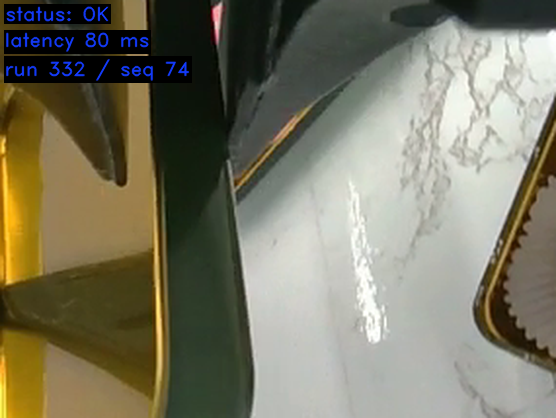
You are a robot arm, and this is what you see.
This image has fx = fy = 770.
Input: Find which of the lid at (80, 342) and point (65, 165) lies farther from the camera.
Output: point (65, 165)
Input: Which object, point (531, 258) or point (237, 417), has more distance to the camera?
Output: point (531, 258)
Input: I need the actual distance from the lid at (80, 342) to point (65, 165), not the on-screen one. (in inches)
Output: 2.5 inches
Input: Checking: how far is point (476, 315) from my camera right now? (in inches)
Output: 10.5 inches
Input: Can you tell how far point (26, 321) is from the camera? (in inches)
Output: 9.4 inches
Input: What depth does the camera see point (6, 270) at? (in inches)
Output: 10.5 inches
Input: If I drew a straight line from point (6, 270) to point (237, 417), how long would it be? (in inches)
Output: 7.2 inches
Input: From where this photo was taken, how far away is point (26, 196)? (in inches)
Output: 10.4 inches
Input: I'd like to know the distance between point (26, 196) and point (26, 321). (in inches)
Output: 1.9 inches
